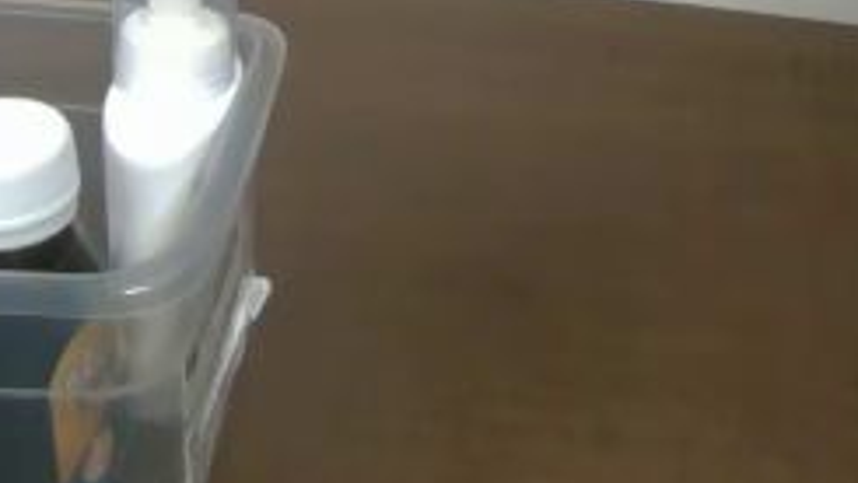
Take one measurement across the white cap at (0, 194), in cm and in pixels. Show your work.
Physical size ≈ 3.4 cm
Edge pixels: (0, 99), (0, 250)
Apparent size = 250 − 99 = 151 px
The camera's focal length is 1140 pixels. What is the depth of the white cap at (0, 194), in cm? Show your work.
Depth = focal length × physical size / apparent size = 1140 × 3.4 / 151 = 25.7 cm
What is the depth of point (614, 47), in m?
0.574
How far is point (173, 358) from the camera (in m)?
0.256
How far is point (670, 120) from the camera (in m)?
0.513
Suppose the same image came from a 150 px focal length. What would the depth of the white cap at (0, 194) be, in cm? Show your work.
Depth = focal length × physical size / apparent size = 150 × 3.4 / 151 = 3.4 cm
